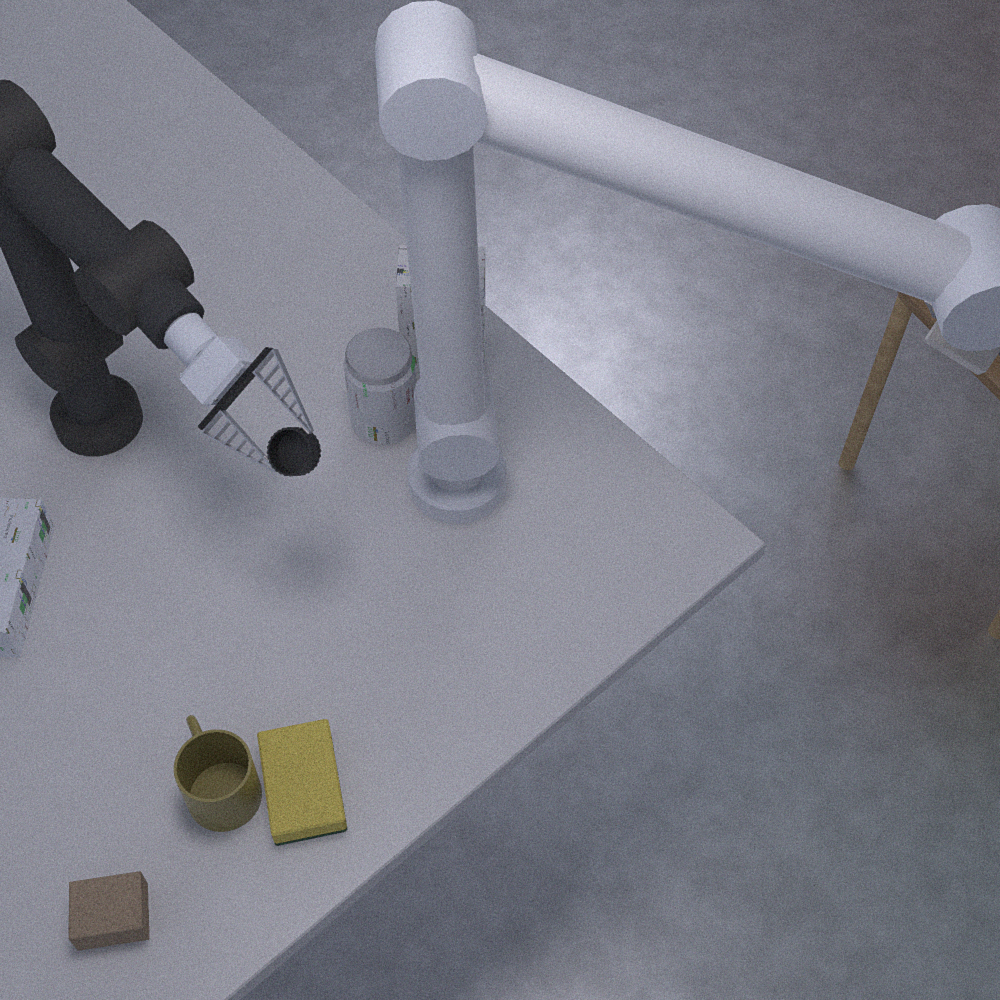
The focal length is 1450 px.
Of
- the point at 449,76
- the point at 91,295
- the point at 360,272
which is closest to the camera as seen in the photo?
the point at 449,76

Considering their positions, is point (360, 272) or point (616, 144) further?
point (360, 272)

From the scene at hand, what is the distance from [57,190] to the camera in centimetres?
135.5

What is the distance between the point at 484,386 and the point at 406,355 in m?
0.105

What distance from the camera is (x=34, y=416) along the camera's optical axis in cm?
172.5

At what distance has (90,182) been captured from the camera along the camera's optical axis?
1.940 metres

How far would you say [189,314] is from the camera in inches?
54.77

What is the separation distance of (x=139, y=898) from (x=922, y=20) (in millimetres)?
2591

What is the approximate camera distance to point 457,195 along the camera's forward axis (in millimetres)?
1256

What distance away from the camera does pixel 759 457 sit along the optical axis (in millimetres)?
2497

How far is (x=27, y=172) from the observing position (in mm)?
1344

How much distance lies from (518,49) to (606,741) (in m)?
1.588

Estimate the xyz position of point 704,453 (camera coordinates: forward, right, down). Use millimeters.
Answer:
(2500, 352, -80)

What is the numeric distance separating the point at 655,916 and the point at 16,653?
0.993 m

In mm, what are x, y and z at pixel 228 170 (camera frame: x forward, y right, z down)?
(1955, -366, -444)

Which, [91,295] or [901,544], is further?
[901,544]

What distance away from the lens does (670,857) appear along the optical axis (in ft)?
6.899
